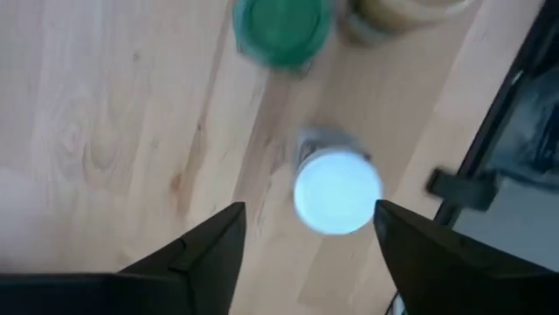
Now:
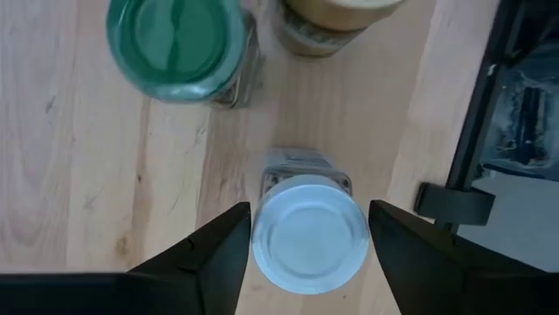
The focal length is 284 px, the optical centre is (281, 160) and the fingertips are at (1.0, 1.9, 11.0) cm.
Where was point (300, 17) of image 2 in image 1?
[365, 11]
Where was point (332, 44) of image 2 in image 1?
[383, 37]
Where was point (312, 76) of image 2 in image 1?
[356, 64]
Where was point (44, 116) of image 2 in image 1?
[131, 64]
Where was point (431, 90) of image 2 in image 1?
[459, 90]
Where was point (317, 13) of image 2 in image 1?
[379, 12]
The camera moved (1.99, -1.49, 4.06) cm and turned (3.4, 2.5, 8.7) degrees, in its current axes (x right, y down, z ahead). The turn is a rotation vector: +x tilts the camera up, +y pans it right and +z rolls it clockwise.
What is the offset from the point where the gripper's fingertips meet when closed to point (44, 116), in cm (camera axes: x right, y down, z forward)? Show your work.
Same point in image 1: (131, 64)
Lens distortion: small
With the camera's turn undone = (131, 64) rotated by (-3.4, -2.5, -8.7) degrees = (106, 105)
Disparity in x = 106 − 44 = 62 px
Pixels from centre = 106 − 281 = -175 px
Depth = (focal length × move right − pixels from centre × move ahead) ÷ disparity = (284 × 1.99 − (-175) × 4.06) ÷ 62 = (565.16 − (-710.5)) ÷ 62 = 1275.66 ÷ 62 = 20.6 cm
Right of the camera ≈ -17.5 cm
Down from the camera ≈ -3.2 cm
From the fingertips = (right, down, depth) − fingertips = (-17.5, -3.2, 20.6) − (1.0, 1.9, 11.0) = (-18.5, -5.1, 9.6) cm
Is that point where the fingertips would close? no
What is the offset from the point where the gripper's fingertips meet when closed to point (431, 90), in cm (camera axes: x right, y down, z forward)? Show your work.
Same point in image 1: (459, 90)
Lens distortion: small
With the camera's turn undone = (459, 90) rotated by (-3.4, -2.5, -8.7) degrees = (429, 85)
Disparity in y = 85 − 90 = -5 px, too small to triangulate
Depth ≈ 20.9 cm
Right of the camera ≈ 11.2 cm
Down from the camera ≈ -5.2 cm
From the fingertips = (right, down, depth) − fingertips = (11.2, -5.2, 20.9) − (1.0, 1.9, 11.0) = (10.2, -7.1, 9.9) cm
Is that point where the fingertips would close? no
